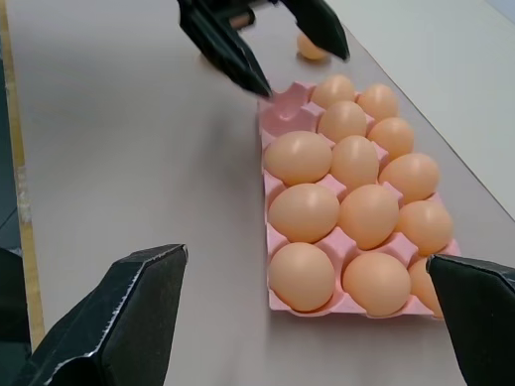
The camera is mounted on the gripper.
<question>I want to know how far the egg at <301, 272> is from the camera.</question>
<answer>22.5 cm</answer>
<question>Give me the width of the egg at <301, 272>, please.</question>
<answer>4.2 cm</answer>
